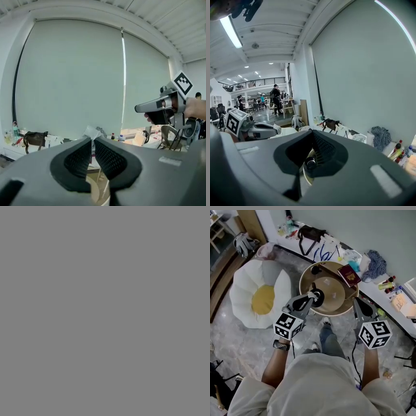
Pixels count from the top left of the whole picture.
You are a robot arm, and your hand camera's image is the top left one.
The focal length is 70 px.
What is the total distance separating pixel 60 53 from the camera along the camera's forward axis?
0.81 m

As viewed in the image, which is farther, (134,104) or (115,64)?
(134,104)

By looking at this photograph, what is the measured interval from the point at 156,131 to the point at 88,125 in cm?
173.9

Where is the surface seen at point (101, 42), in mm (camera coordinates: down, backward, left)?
(-984, -990, -5)

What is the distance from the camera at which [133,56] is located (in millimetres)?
1211

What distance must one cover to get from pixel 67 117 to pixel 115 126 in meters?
0.74

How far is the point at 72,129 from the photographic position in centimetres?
92.1

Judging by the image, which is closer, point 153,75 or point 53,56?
point 53,56

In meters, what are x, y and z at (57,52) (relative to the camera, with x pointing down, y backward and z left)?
(-0.743, -0.797, 0.632)

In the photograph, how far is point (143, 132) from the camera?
1.25 meters

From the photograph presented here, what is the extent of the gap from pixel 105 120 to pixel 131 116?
48.3 centimetres

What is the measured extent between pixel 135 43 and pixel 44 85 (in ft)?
6.10

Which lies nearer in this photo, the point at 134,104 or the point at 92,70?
the point at 92,70

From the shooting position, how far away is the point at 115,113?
1.11 metres

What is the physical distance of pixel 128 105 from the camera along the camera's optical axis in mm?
1200

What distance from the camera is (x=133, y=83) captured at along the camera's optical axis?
1217 millimetres

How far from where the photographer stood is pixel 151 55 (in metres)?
1.41
